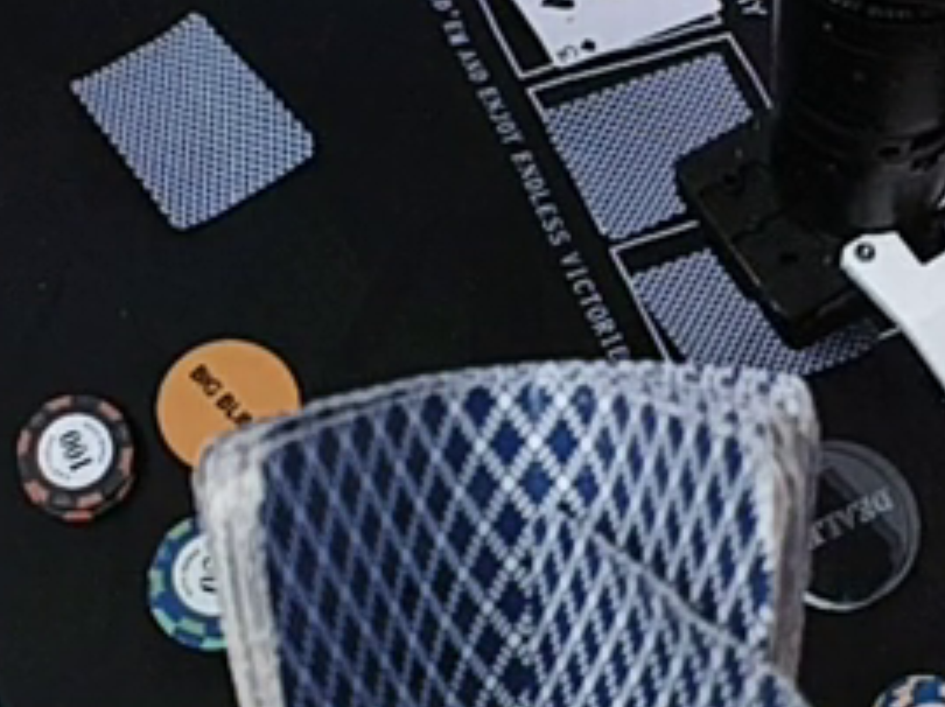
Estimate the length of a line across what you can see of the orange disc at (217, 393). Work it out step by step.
Actual span ≈ 4.7 cm
Edge pixels: (160, 424), (280, 360)
Span in pixels = sqrt((280 - 160)^2 + (424 - 360)^2) = 136 px
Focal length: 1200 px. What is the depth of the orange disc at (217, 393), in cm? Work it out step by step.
Distance = focal length * actual span / span in pixels = 1200 * 4.7 / 136 = 41.5 cm
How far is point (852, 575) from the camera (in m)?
0.393
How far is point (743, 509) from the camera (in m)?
0.065
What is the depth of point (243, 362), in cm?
40.0
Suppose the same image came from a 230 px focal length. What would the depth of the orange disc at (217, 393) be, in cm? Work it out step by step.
Distance = focal length * actual span / span in pixels = 230 * 4.7 / 136 = 7.9 cm
